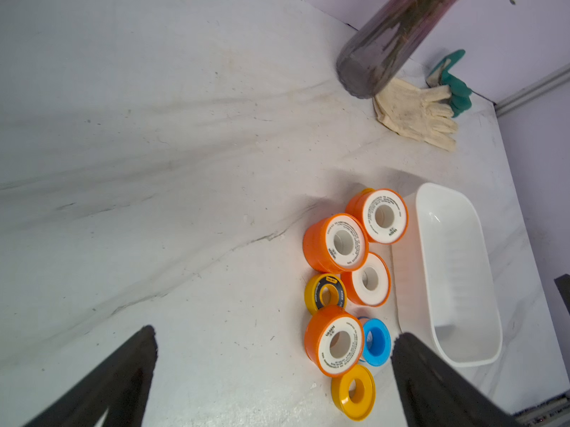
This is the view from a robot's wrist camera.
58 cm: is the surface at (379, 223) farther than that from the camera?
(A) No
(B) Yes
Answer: A
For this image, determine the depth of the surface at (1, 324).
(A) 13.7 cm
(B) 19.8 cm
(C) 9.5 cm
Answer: B
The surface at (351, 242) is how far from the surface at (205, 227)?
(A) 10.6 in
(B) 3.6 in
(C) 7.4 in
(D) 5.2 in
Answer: C
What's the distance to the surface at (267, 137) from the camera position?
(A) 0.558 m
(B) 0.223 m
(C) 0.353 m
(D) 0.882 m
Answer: C
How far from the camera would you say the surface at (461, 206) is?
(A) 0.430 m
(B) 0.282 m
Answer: A
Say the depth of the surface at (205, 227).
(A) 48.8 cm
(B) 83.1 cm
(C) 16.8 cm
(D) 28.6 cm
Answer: D
